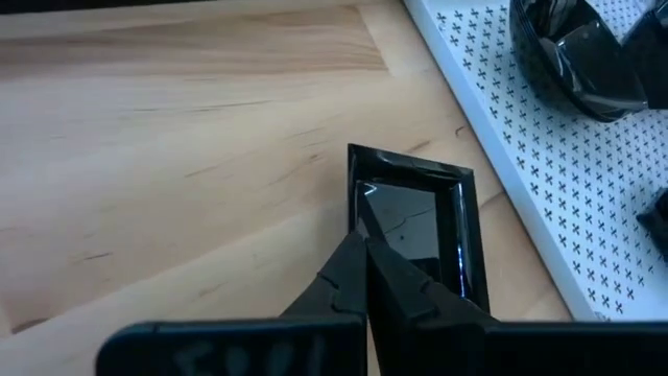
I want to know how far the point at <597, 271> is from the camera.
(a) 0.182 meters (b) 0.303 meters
a
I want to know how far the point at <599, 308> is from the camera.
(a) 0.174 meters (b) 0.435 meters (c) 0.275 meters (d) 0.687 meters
a
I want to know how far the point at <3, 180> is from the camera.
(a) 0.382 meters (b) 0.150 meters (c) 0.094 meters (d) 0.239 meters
c
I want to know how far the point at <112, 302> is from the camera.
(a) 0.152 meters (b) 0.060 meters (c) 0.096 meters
c
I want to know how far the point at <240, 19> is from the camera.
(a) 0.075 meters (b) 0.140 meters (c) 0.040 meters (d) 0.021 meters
b
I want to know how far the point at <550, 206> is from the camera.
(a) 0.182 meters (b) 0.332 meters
a
